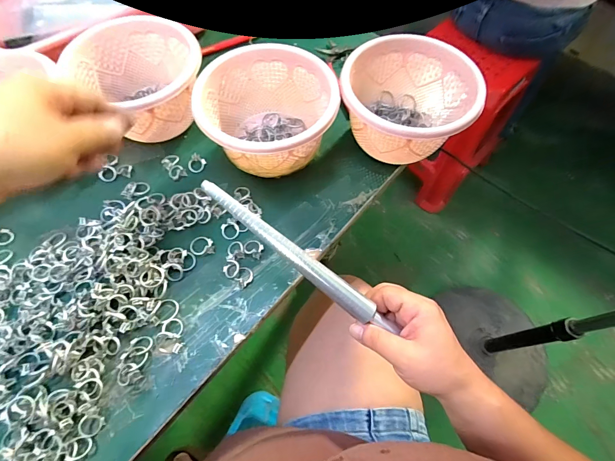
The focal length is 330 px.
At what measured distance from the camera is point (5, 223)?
0.37m

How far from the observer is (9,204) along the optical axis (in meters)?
0.37

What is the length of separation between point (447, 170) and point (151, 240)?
37.12 inches

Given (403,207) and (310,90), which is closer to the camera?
(310,90)

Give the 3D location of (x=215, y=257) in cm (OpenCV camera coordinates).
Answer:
(-9.9, 3.0, 35.3)

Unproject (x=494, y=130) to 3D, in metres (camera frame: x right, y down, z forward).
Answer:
(0.612, -0.329, 1.071)

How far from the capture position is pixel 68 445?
0.27 m

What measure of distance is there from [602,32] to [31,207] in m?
1.80

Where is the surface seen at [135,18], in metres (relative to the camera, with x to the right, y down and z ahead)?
(-0.204, -0.252, 0.388)

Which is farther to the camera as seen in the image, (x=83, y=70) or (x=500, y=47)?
(x=500, y=47)

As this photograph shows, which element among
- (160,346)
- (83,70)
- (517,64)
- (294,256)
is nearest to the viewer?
(294,256)

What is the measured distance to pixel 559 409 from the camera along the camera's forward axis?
947 mm

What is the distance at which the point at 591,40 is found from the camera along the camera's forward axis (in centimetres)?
126.7

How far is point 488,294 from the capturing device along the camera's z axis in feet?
3.39

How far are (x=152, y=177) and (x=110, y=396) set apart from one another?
0.24 metres

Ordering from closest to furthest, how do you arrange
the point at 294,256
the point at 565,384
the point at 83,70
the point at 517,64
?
the point at 294,256 < the point at 83,70 < the point at 517,64 < the point at 565,384

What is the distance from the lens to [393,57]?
1.281 ft

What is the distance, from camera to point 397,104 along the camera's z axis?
0.43 meters

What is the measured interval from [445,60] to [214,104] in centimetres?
26.9

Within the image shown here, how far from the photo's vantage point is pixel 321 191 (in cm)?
38.9

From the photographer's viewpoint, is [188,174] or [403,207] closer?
[188,174]

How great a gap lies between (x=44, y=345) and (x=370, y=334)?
29.6 centimetres

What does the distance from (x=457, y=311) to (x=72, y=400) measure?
1.04m
